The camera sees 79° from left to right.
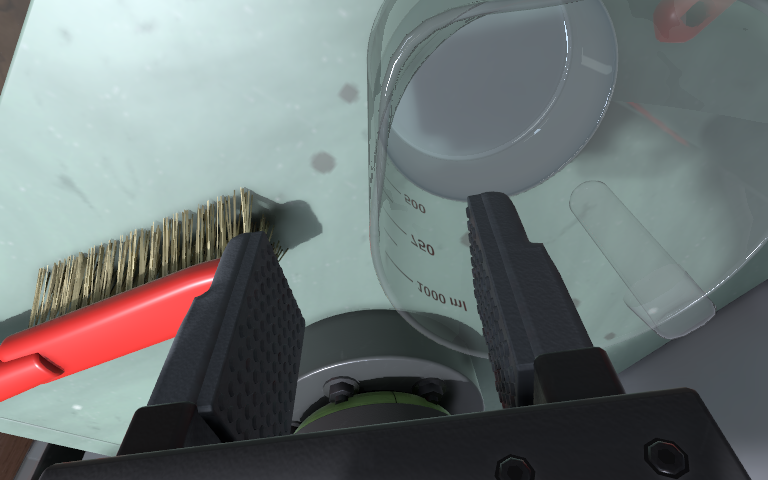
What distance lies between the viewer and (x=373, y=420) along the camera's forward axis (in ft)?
0.974

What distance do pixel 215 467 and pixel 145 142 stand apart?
0.755ft

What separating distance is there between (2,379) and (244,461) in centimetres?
27.3

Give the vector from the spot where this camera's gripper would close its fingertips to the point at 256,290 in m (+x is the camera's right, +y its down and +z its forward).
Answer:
(-0.028, 0.005, -0.022)

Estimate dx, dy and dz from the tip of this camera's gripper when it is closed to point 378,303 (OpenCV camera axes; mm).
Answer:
(-2, 40, 215)

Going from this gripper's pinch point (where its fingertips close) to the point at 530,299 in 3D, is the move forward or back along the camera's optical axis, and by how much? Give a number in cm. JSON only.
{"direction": "back", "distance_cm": 4.6}

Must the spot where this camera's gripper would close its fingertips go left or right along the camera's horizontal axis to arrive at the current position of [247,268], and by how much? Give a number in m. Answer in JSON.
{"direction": "left", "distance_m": 0.031}

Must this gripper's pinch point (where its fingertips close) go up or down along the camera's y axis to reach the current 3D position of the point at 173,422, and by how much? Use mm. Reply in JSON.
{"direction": "down", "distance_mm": 24}

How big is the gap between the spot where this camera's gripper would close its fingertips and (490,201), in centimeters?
3.8

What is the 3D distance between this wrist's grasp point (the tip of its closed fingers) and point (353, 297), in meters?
0.213

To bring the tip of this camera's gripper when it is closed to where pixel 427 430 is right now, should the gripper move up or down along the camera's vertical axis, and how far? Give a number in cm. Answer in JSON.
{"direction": "down", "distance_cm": 1.9}

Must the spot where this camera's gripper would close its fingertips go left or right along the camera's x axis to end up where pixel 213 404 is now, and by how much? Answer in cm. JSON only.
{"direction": "left", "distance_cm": 2.8}

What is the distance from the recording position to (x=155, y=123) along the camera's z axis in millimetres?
246

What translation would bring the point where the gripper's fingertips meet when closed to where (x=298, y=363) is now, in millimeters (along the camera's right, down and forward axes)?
(-22, 28, 1)

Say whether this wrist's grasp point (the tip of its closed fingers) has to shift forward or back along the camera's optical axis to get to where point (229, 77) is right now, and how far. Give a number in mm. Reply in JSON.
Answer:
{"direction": "forward", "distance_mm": 104}

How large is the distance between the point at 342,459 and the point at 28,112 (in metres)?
0.263

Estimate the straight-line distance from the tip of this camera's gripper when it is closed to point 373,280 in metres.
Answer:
0.201

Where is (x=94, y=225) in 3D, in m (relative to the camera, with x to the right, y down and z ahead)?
(-0.174, -0.009, 0.280)

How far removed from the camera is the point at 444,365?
328 mm

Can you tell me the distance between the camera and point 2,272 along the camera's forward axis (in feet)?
0.967
